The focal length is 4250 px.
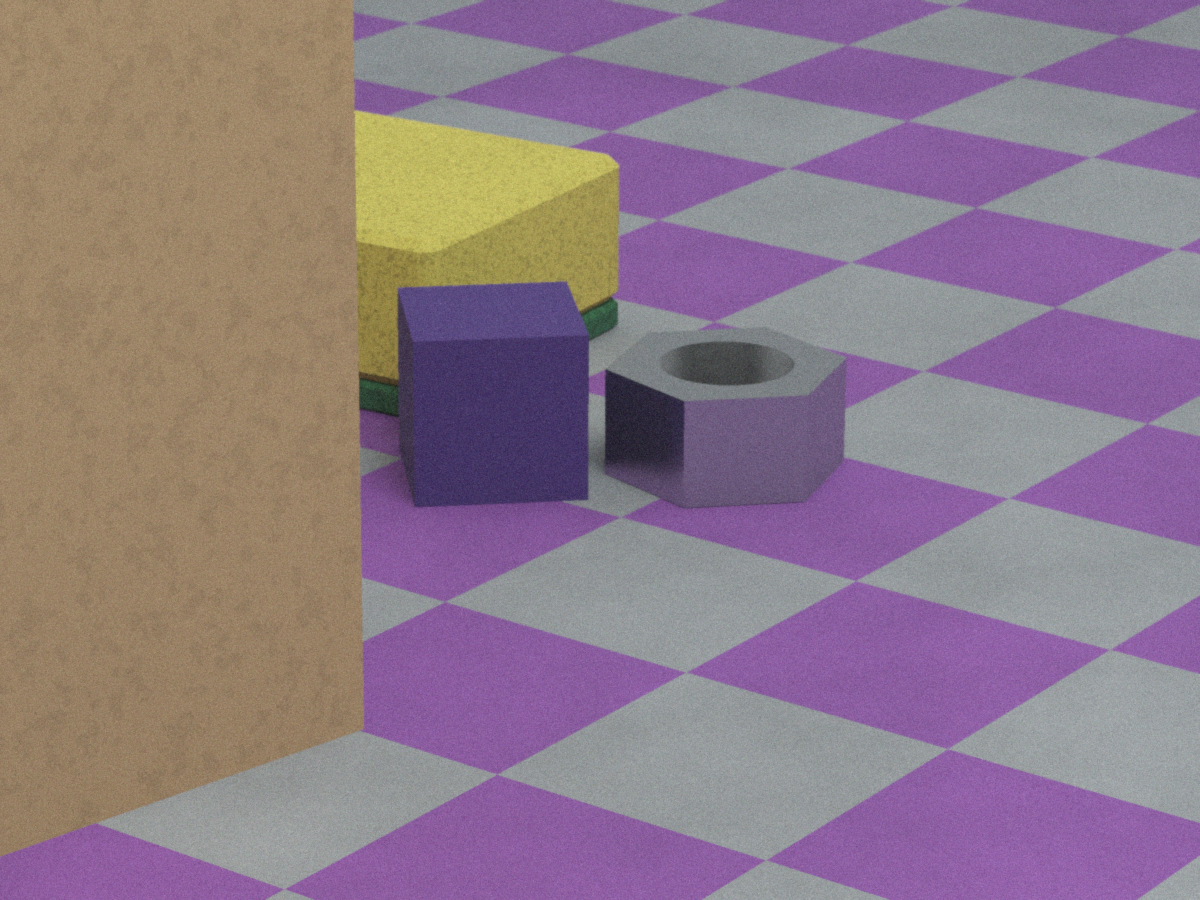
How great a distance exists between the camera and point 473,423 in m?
0.753

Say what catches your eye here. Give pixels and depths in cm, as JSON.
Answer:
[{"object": "cube", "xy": [493, 394], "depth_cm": 75.1}]

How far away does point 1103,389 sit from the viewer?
81.9 cm

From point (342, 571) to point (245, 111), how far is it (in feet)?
0.256

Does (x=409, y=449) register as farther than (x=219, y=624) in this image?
Yes

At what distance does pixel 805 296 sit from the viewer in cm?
87.2

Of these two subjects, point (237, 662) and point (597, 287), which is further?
point (597, 287)

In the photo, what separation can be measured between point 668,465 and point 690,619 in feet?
0.181

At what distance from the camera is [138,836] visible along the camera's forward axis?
629 mm

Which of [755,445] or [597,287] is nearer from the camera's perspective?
[755,445]

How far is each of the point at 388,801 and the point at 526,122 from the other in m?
0.377

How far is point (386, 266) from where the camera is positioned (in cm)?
79.1

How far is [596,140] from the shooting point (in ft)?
3.214

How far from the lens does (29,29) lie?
0.587m

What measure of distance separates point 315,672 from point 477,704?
32 mm

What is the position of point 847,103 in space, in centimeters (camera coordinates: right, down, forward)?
(5.9, -8.2, 101.1)

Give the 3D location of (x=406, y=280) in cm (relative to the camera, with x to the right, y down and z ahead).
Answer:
(-3.6, -3.1, 78.9)

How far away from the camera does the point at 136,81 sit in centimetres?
60.2
